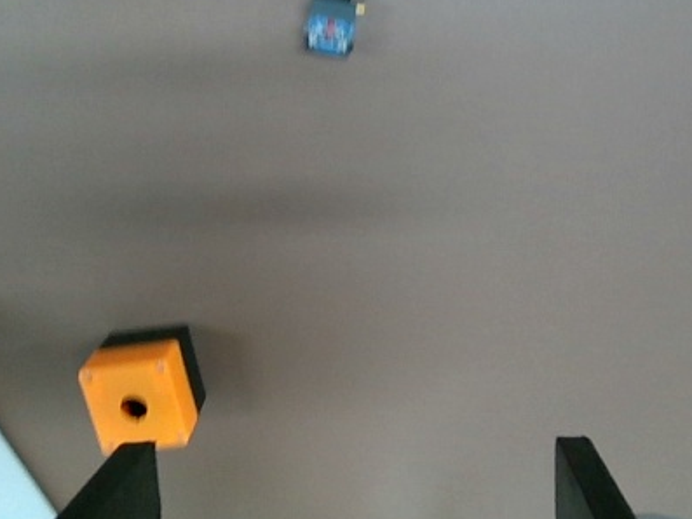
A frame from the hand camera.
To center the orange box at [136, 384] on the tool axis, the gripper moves 195 mm to the left and 125 mm down.
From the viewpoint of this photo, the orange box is 531 mm away.
